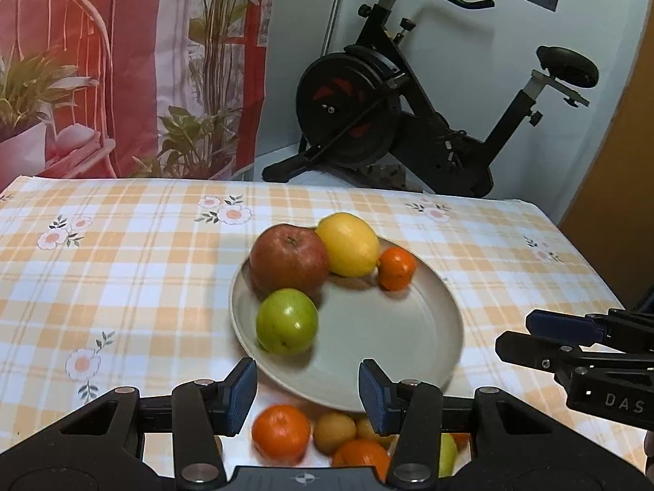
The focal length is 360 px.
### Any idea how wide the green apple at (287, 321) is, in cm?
4.5 cm.

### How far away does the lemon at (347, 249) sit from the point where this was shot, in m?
0.311 m.

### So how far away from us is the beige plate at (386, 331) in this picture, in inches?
11.9 in.

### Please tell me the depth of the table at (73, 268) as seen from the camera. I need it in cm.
30.3 cm.

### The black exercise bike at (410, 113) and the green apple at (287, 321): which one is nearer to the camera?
The green apple.

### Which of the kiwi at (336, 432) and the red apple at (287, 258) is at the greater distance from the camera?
The red apple.

